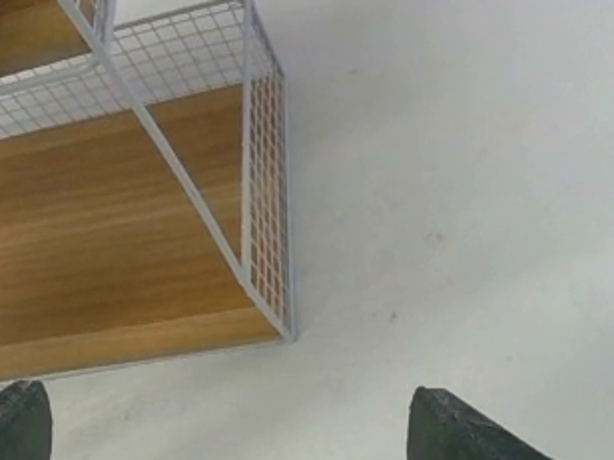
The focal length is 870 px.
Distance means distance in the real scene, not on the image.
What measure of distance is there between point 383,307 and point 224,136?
16.3 centimetres

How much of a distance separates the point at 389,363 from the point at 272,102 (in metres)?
0.197

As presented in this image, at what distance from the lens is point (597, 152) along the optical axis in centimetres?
51.0

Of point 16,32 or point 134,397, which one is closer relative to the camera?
point 16,32

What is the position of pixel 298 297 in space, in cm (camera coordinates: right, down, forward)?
(-0.6, 4.1, 51.4)

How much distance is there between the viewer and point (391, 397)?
470mm

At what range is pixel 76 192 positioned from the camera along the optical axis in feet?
1.915

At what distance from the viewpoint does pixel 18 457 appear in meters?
0.124

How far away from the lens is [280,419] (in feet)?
1.576

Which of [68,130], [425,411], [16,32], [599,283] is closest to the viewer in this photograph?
[425,411]

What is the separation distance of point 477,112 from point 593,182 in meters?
0.084

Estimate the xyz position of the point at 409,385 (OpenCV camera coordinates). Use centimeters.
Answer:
(5.5, 8.5, 47.0)

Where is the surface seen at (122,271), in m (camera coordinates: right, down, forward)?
(-0.118, 0.027, 0.542)

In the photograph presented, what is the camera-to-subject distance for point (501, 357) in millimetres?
465

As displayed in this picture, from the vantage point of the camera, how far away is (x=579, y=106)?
0.527 meters

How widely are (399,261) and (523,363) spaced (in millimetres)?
93

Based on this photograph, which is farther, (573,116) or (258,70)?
(258,70)

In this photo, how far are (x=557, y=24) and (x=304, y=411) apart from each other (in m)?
0.288

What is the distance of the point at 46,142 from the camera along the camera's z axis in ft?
2.018

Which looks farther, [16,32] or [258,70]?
[258,70]

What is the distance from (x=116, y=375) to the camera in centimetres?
52.1

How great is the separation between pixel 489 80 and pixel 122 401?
30.0 centimetres

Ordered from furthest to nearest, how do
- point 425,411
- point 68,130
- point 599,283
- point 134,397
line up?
point 68,130 > point 134,397 > point 599,283 > point 425,411
